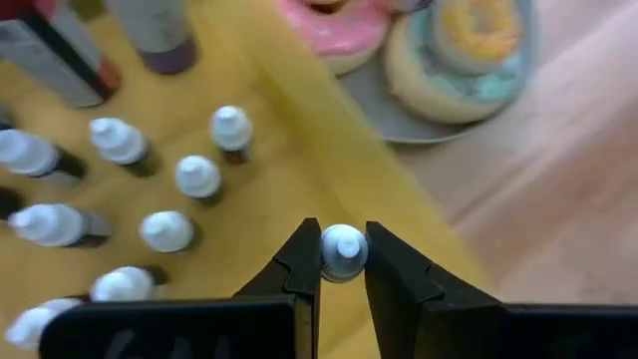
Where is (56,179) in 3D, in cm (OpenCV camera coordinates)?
(-12.8, -0.1, 15.4)

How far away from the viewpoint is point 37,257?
0.518 ft

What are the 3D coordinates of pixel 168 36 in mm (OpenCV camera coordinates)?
(-77, -73, 161)

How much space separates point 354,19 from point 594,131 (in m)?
0.193

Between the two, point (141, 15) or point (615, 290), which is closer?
point (141, 15)

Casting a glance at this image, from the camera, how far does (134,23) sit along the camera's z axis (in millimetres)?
148

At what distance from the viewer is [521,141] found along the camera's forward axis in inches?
8.59

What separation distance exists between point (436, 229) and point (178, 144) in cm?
14.3

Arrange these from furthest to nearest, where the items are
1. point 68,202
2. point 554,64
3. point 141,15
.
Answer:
point 554,64 > point 68,202 > point 141,15

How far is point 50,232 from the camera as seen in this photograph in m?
0.126

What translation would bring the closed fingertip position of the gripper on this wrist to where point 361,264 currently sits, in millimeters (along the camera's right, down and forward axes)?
(1, 4, -19)

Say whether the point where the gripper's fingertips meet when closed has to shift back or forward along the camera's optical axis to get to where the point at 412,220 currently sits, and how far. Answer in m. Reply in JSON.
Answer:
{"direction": "forward", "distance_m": 0.030}

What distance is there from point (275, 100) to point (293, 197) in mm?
60

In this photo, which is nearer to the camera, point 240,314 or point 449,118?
point 240,314

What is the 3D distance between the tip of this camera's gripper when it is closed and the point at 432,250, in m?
0.048

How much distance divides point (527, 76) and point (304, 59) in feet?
0.610

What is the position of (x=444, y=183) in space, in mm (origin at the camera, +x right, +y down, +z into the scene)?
(76, 1, 200)

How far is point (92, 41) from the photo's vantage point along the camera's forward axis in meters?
0.156

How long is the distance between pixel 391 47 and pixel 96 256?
0.649 ft

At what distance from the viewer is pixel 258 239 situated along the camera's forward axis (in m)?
0.176

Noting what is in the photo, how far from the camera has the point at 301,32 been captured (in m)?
0.174

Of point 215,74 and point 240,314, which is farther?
point 215,74

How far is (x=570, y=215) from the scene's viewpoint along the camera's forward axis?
0.210m

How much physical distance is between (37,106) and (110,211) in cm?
7.3

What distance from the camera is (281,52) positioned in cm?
15.3

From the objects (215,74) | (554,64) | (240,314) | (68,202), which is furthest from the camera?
(554,64)

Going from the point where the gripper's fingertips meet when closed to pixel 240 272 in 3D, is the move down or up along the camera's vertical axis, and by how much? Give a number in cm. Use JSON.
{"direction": "down", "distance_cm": 2.9}
